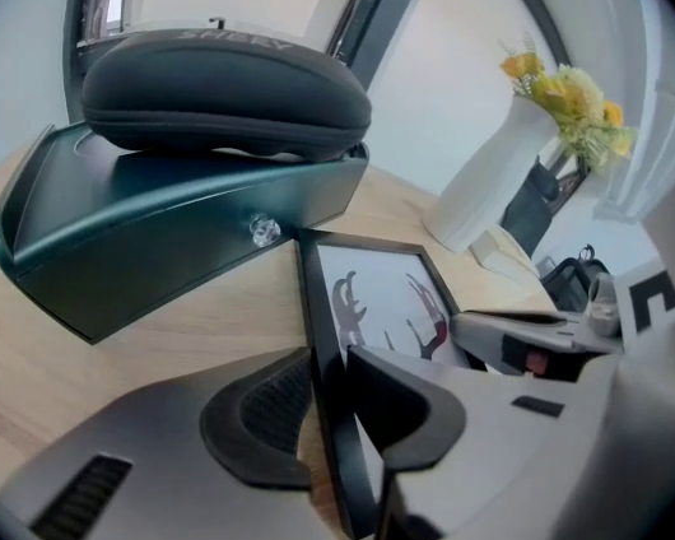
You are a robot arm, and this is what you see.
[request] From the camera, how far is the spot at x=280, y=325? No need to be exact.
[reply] Estimated at 0.11m.
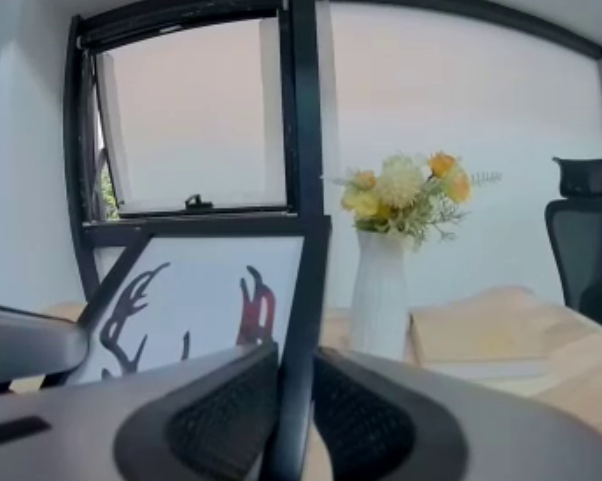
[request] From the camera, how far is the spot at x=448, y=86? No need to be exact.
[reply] Estimated at 0.84m.
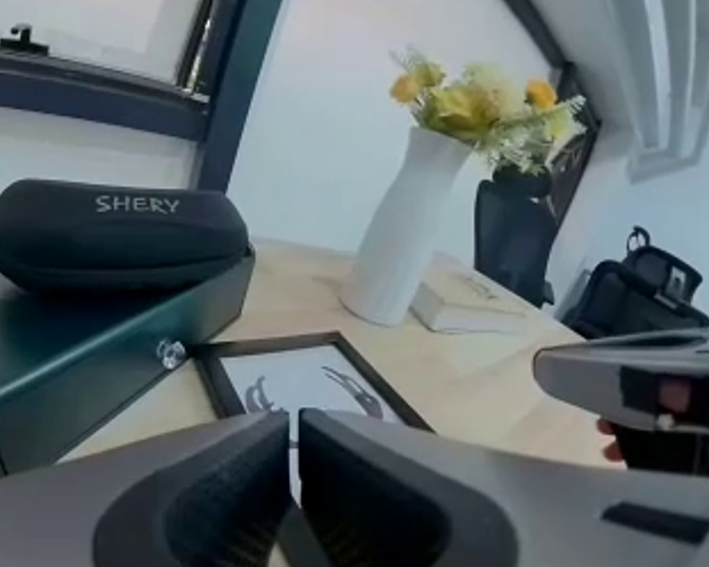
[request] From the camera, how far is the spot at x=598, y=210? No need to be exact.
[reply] Estimated at 2.44m.
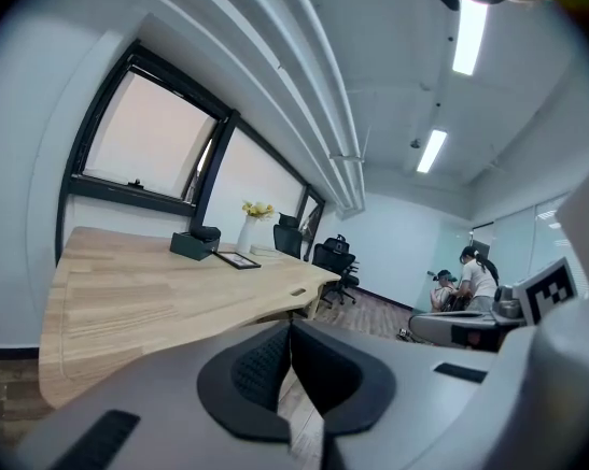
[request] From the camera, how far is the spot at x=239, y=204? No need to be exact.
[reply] Estimated at 1.59m.
